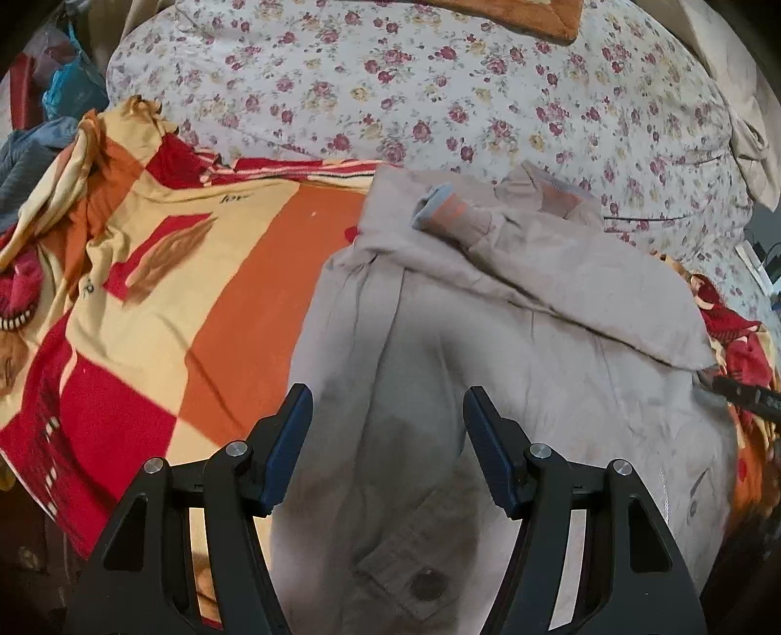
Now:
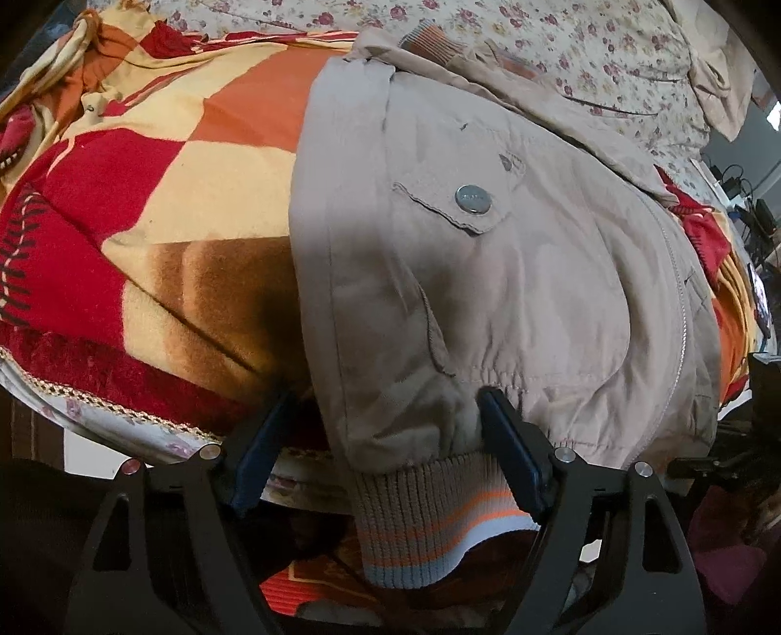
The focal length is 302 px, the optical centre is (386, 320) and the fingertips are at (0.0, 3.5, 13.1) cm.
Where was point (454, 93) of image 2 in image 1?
[472, 309]
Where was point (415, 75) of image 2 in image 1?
[428, 280]
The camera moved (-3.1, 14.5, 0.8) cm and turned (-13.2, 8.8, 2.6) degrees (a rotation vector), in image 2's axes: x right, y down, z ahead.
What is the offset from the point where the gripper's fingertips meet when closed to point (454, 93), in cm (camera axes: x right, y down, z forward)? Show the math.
In image 1: (472, 309)
Lens distortion: too large to triangulate
Estimated depth ≈ 19.9 cm
Right of the camera ≈ 5.7 cm
Down from the camera ≈ -19.5 cm
Offset = (right, down, depth) - fingertips = (5.7, -19.5, 19.9) - (0.0, 3.5, 13.1) = (5.7, -23.0, 6.8) cm
Between the fingers? no
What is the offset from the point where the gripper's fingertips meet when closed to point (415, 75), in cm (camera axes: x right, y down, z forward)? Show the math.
In image 1: (428, 280)
Lens distortion: too large to triangulate
Estimated depth ≈ 20.4 cm
Right of the camera ≈ 2.5 cm
Down from the camera ≈ -22.1 cm
Offset = (right, down, depth) - fingertips = (2.5, -22.1, 20.4) - (0.0, 3.5, 13.1) = (2.5, -25.6, 7.3) cm
Between the fingers? no
